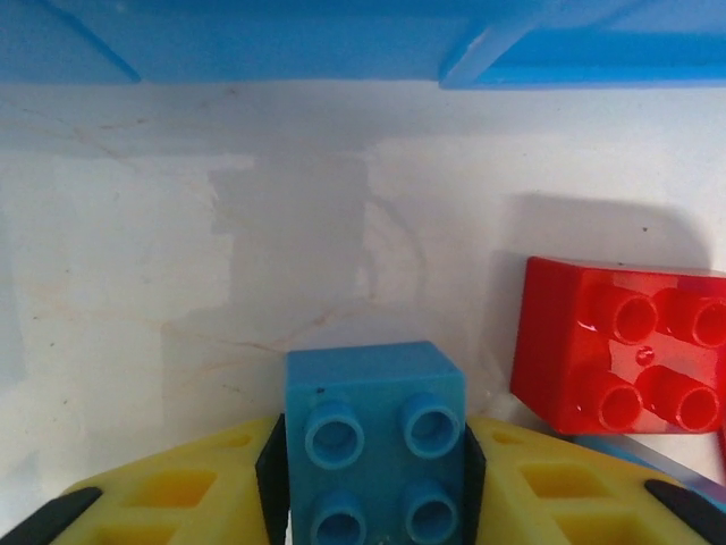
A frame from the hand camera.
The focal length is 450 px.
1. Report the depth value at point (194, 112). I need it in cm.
8.1 centimeters.
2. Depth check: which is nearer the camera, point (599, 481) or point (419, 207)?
Point (599, 481).
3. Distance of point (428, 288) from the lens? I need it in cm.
9.4 centimeters.
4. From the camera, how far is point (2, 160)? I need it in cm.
7.7 centimeters.
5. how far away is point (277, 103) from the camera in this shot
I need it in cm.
8.4 centimeters.
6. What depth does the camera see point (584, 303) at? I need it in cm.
8.0 centimeters.
